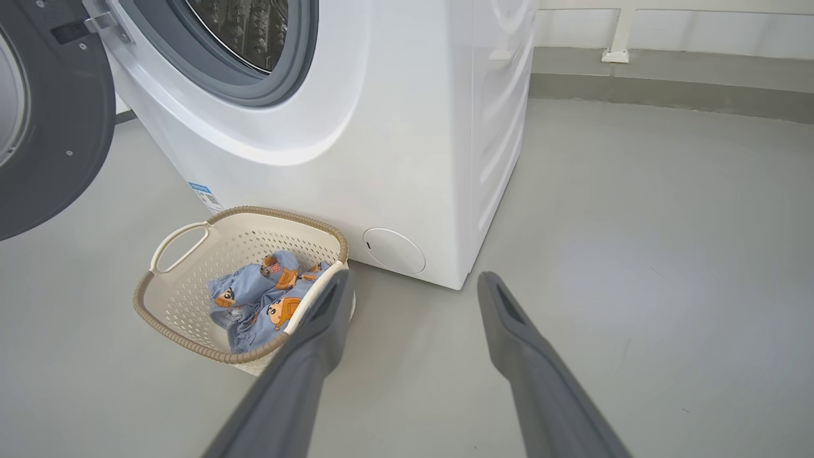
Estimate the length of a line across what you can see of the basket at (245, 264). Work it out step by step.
Actual size ≈ 24.3 cm
Opposite edges: (180, 345), (289, 212)
Apparent size = √((289 − 180)² + (345 − 212)²) = 172 px
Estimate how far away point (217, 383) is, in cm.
49.0
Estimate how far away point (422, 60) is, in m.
0.268
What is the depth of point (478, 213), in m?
0.484
